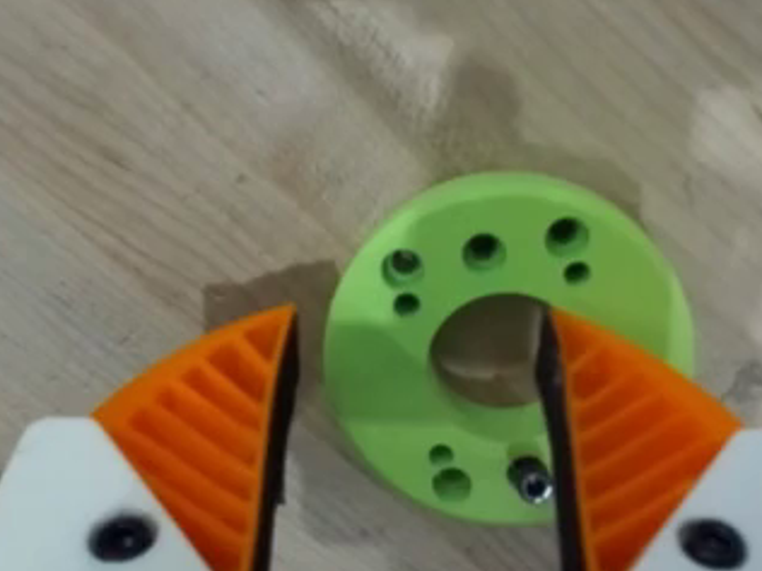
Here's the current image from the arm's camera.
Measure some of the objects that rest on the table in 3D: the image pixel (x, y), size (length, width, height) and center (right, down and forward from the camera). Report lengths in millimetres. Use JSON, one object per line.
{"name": "green plastic ring", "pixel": [558, 244], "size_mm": [85, 76, 20], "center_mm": [27, 13, 216]}

